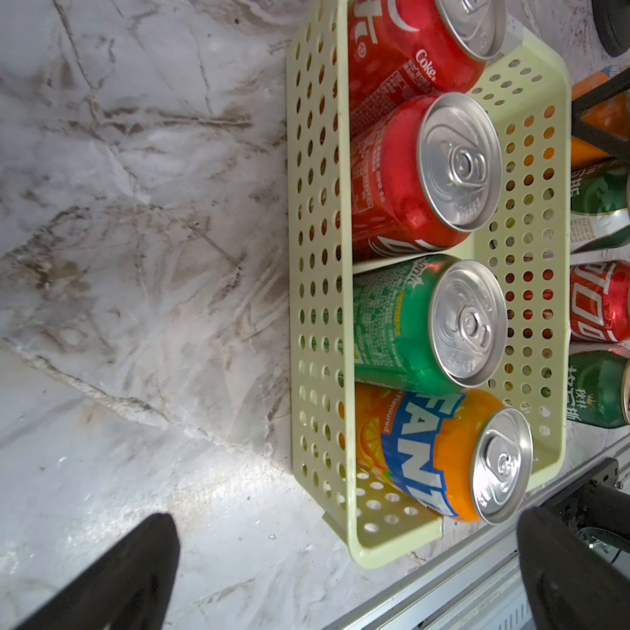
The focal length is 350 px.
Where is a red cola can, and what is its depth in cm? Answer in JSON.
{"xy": [427, 158], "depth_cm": 14.7}
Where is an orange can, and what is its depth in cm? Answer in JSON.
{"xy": [448, 447], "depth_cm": 16.8}
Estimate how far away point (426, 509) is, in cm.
20.6
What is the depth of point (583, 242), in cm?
29.1
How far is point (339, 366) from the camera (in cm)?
17.4
